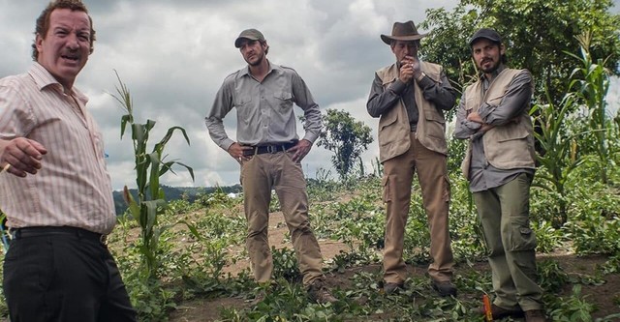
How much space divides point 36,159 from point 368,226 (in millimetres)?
4835

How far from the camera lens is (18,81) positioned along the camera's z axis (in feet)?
7.13

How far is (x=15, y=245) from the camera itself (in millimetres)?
2125

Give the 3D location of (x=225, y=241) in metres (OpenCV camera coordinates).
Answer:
(-0.89, 0.85, 6.18)

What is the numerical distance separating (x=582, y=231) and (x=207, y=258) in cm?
344

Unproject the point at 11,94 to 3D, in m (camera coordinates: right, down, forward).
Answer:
(-1.07, -0.24, 2.09)

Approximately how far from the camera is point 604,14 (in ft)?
61.8

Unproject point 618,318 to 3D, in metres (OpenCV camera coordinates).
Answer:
(1.99, 1.02, 3.78)

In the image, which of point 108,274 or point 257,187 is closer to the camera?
point 108,274

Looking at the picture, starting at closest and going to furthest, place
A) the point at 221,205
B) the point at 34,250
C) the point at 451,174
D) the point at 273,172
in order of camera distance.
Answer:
the point at 34,250
the point at 273,172
the point at 451,174
the point at 221,205

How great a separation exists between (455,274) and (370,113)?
1.58 meters

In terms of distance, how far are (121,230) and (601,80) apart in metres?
7.04

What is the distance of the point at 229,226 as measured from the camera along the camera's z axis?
8500mm

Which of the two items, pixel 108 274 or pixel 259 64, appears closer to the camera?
pixel 108 274

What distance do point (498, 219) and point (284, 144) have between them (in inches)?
68.2

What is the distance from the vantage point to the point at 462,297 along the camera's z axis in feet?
14.4

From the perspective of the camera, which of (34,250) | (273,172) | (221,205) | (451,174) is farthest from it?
(221,205)

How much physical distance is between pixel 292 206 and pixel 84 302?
2.52 meters

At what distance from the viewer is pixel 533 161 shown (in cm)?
372

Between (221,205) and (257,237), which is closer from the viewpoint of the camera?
(257,237)

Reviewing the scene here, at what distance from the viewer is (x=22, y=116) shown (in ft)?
6.84

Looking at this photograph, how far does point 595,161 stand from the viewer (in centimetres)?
671

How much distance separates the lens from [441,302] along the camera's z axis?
4160 mm
